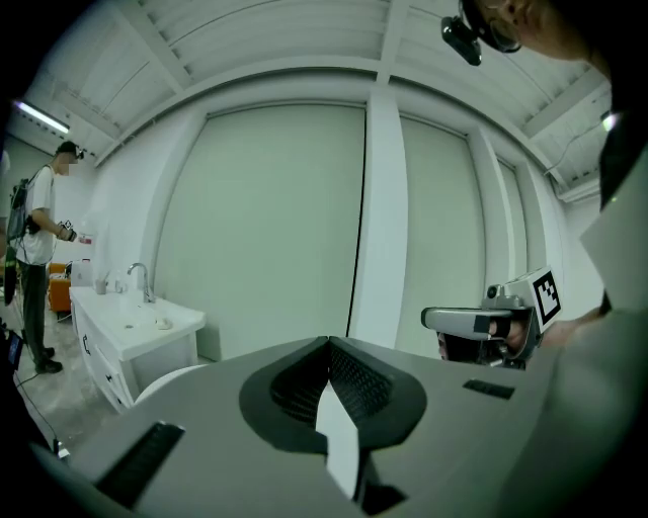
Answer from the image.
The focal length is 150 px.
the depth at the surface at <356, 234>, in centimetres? Around 87.7 centimetres
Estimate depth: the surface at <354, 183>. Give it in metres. Around 0.906 metres
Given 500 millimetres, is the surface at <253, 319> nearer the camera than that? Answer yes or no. No
